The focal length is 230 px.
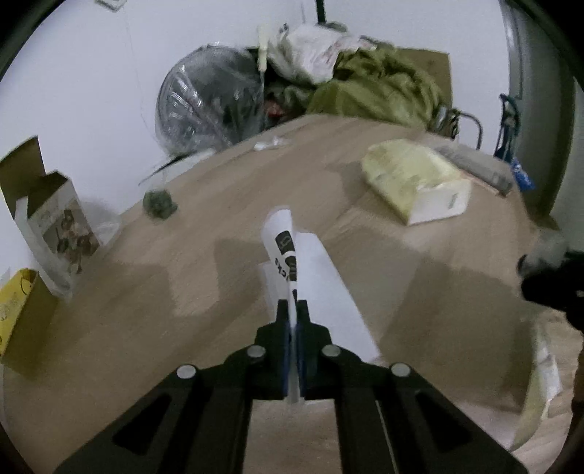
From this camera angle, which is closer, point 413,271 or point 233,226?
point 413,271

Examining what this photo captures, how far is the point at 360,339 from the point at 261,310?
0.076 metres

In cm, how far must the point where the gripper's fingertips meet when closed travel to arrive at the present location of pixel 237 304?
5.9

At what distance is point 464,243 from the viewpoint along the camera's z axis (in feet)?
0.589

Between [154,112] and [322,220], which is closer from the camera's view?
[322,220]

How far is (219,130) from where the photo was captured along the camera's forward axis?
0.575 m

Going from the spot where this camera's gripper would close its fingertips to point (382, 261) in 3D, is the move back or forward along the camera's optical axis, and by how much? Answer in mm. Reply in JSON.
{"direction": "forward", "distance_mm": 53}

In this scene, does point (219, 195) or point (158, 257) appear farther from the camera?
point (219, 195)

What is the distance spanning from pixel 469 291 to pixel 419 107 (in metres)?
0.619

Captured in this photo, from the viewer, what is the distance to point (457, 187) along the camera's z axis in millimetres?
184

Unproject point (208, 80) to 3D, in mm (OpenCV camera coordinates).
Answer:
(-234, -490, 487)

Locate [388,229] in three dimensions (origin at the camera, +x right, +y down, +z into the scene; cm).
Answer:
(10.1, -1.9, 21.0)

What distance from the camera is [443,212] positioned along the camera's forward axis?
0.201 metres

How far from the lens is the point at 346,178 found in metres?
0.290

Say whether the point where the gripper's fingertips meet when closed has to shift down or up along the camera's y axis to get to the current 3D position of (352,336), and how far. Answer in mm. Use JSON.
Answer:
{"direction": "down", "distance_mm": 25}

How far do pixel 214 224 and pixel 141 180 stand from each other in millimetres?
501

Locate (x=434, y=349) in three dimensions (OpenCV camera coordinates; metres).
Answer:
(0.102, 0.071, 0.120)

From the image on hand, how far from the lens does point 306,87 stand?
2.087 ft

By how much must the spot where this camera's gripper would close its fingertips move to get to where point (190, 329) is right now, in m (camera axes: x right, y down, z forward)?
(-0.078, 0.030, 0.029)

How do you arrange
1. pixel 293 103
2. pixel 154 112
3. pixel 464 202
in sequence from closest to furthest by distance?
pixel 464 202
pixel 154 112
pixel 293 103

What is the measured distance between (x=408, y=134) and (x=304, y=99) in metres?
0.395

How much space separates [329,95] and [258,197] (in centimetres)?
49.2

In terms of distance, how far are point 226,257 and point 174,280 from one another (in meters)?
0.058

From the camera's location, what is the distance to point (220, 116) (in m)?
0.544

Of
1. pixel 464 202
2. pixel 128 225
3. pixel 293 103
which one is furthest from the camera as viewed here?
pixel 293 103

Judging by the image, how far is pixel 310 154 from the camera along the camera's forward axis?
14.44 inches

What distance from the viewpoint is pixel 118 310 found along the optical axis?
176 mm
